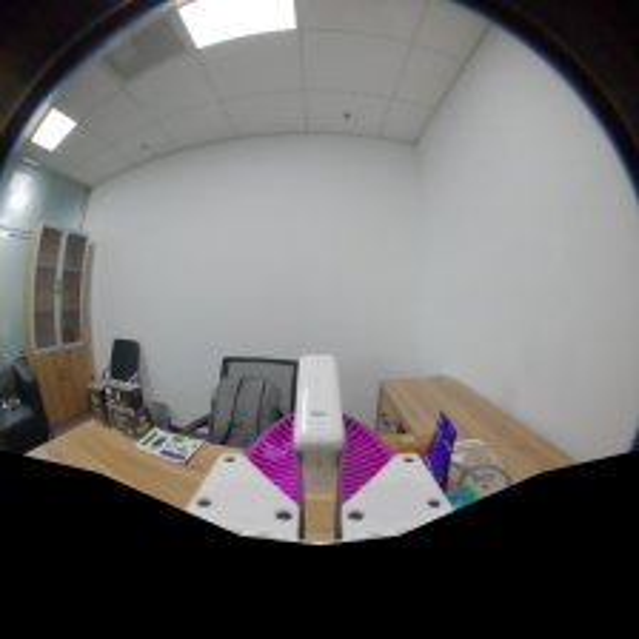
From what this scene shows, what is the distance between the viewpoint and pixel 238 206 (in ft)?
5.35

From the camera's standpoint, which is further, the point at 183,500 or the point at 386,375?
the point at 386,375

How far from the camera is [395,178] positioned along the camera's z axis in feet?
5.35

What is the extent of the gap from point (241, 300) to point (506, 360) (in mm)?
1609

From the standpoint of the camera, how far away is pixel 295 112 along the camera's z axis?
1344mm

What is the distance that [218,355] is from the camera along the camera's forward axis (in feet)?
5.50

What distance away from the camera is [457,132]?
97.5 centimetres

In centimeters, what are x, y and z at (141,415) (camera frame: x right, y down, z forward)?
(-53.6, 28.9, 55.9)

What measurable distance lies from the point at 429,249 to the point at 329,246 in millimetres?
720

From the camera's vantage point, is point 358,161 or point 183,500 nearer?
point 183,500

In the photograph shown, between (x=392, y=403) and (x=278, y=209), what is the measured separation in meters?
1.44

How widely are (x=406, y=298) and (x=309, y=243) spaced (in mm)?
771

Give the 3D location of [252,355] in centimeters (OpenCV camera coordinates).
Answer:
(-46.7, 25.3, 167.8)

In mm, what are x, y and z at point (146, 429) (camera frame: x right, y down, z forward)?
(-535, 342, 571)

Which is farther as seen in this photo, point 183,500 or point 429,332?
point 429,332

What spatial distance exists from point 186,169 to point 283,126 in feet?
2.92

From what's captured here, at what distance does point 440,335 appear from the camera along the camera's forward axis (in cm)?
149.3

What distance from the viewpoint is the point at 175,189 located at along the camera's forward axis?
1.62 metres

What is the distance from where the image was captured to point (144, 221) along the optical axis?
162.5 cm

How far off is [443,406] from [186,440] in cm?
98.6

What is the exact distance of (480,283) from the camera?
105.7cm
